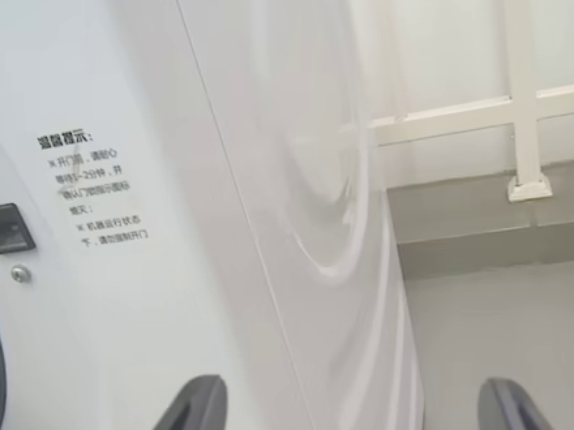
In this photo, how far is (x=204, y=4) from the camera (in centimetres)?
30.0

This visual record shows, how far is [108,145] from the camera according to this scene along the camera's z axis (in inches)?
9.92

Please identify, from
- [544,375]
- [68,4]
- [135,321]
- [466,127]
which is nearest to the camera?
[68,4]

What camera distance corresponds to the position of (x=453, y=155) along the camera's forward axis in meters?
1.26

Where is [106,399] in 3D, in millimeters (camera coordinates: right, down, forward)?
(-91, 92, 314)

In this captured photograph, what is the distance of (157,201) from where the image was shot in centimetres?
25.6

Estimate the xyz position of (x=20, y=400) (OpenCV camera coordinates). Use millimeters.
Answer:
(-148, 102, 349)

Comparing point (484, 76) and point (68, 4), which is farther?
point (484, 76)

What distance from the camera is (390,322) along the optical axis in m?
0.64

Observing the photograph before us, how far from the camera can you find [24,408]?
35.1cm

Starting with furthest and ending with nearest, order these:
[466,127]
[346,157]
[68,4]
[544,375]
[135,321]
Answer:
[466,127]
[544,375]
[346,157]
[135,321]
[68,4]

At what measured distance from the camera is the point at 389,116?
1.22 metres

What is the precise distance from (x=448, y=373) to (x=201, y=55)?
2.276 ft

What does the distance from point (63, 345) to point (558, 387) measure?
26.32 inches

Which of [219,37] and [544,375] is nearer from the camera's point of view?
[219,37]

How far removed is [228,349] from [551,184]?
41.28 inches

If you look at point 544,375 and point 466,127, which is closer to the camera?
point 544,375

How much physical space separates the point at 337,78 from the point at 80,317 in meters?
0.33

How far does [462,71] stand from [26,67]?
1030 mm

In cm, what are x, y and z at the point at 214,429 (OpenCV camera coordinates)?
(-1.2, 3.3, 9.6)

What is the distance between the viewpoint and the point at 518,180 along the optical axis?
114.8cm

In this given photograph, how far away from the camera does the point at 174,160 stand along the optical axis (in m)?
0.26

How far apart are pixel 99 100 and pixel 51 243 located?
0.08 meters
